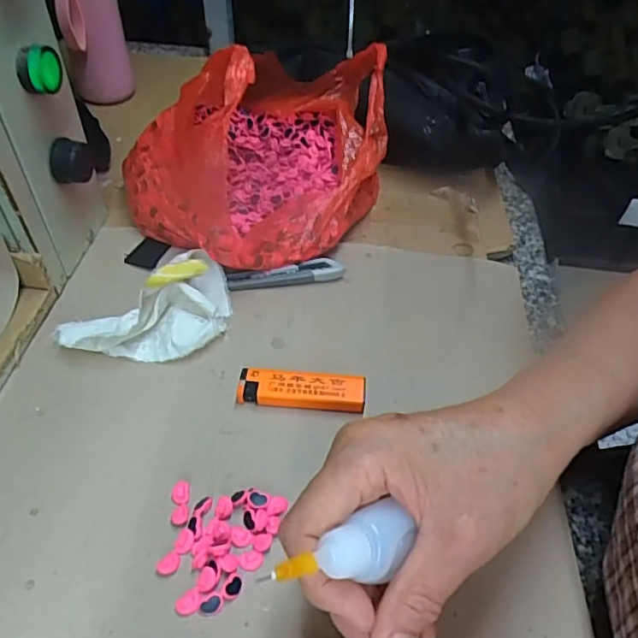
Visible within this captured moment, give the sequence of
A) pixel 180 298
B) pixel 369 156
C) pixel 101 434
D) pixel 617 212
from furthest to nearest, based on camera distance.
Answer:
pixel 617 212
pixel 369 156
pixel 180 298
pixel 101 434

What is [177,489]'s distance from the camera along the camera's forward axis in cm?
30.6

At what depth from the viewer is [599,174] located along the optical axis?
1433 millimetres

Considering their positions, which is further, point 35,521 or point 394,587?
point 35,521

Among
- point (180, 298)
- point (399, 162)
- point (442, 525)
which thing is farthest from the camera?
point (399, 162)

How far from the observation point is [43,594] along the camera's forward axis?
0.271m

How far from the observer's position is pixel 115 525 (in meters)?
0.295

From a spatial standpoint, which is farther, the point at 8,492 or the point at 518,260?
the point at 518,260

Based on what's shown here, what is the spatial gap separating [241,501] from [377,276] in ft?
0.676

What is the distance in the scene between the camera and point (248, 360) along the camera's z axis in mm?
368

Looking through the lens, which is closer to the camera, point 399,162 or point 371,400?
point 371,400

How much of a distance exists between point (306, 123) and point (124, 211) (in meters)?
0.183

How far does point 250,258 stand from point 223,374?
0.090 meters

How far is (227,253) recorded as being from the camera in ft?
1.305

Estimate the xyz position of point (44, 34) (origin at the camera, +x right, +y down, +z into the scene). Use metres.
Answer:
(-0.177, -0.183, 0.349)

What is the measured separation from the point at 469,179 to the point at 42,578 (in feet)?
1.550

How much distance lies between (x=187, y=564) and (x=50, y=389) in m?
0.155

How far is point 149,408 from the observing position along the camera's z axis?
1.138 ft

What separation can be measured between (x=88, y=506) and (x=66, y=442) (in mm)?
49

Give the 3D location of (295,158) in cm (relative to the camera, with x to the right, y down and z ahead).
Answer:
(-2.1, -14.2, 48.1)

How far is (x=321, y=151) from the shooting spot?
0.474m

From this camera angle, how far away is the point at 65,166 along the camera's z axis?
382 mm

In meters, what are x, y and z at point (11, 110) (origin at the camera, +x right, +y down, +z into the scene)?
(-0.191, -0.129, 0.336)
